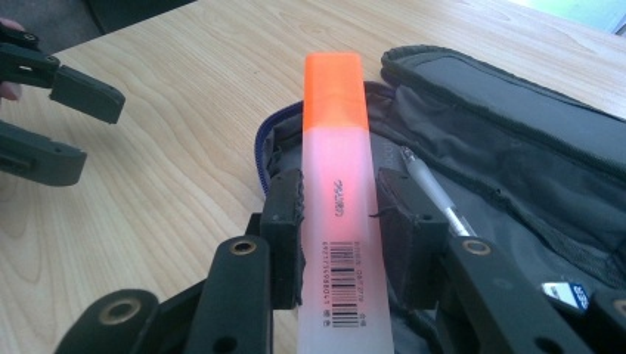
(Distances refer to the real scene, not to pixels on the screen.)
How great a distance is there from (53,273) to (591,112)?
35.6 cm

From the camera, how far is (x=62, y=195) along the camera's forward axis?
219 millimetres

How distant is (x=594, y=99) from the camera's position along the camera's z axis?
0.257 m

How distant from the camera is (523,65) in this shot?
0.946 feet

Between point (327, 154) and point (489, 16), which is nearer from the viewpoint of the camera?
point (327, 154)

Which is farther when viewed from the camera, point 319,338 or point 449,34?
point 449,34

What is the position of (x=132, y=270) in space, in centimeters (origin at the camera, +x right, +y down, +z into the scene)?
(-10.4, 5.4, 18.4)

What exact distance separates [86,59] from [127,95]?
9.0 centimetres

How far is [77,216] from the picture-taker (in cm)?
20.8

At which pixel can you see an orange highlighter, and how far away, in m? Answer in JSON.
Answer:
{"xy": [335, 168], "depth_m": 0.096}

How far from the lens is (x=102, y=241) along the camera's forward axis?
196 millimetres

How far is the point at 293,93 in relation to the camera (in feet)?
0.904

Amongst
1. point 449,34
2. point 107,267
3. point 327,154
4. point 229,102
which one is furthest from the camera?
point 449,34

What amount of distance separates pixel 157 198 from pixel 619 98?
36.1cm

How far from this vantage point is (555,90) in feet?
0.872

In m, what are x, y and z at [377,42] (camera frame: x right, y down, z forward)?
(0.065, -0.135, 0.322)

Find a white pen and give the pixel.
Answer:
(436,196)

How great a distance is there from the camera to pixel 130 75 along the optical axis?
304 millimetres

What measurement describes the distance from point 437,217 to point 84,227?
0.714ft
